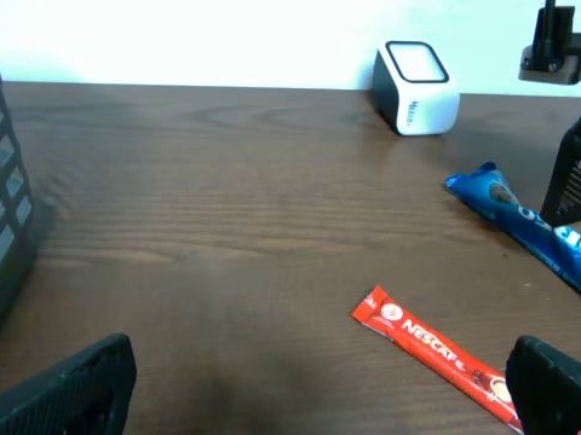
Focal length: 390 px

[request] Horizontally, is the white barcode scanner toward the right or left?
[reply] Right
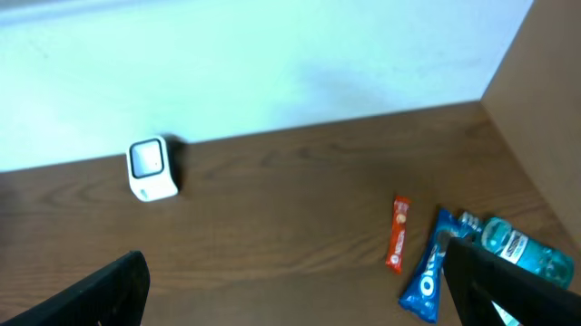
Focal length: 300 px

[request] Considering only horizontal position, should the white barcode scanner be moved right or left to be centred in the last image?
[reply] Right
